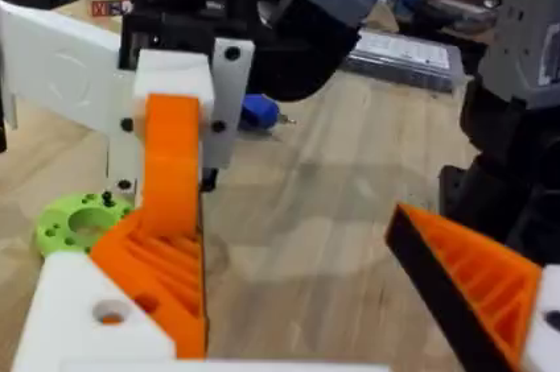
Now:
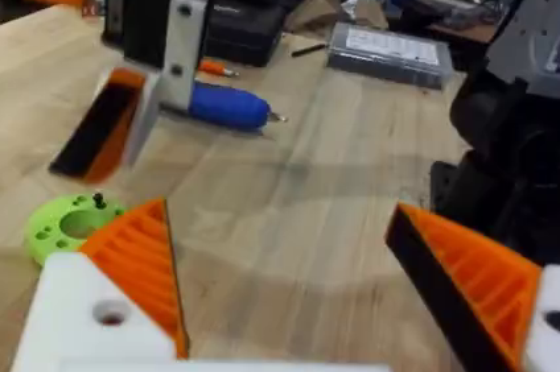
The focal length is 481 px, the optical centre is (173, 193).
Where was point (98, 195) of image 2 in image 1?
[107, 194]
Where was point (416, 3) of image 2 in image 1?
[428, 7]
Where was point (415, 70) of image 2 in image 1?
[425, 73]
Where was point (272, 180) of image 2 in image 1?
[281, 179]
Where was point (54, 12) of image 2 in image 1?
[65, 12]
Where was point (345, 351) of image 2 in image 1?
[352, 351]
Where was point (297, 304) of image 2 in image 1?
[305, 303]
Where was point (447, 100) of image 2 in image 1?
[457, 104]
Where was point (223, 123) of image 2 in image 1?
hidden
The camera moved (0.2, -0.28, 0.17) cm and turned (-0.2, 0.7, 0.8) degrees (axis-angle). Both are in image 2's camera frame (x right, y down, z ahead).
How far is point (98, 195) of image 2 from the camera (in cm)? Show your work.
Same point in image 1: (107, 194)
Lens distortion: small
Corrected for the turn = (107, 194) rotated by (0.2, -0.7, -0.8) degrees = (101, 193)
Shift in x = 101 − 98 = 3 px, too small to triangulate
Estimated depth ≈ 41.8 cm
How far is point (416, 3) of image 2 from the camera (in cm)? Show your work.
Same point in image 1: (428, 7)
Lens distortion: small
Corrected for the turn = (428, 7) rotated by (0.2, -0.7, -0.8) degrees = (418, 3)
Shift in x = 418 − 416 = 2 px, too small to triangulate
Estimated depth ≈ 136.3 cm
